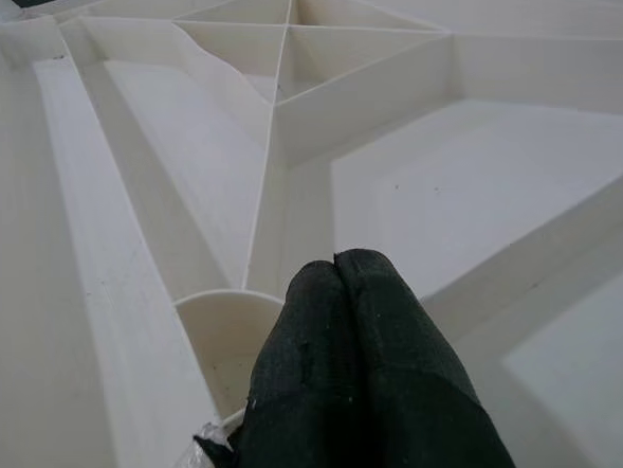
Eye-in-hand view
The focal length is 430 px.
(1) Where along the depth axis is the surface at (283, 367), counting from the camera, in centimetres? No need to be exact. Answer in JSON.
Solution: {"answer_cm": 6}
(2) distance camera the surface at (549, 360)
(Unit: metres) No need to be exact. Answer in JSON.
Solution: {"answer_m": 0.11}
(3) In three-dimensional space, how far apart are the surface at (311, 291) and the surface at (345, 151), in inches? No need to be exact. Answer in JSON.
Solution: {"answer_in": 5}
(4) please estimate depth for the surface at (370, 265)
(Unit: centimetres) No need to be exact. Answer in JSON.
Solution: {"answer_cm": 8}
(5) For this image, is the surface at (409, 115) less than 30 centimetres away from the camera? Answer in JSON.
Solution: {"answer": true}
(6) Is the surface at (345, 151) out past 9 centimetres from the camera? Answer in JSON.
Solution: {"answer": true}
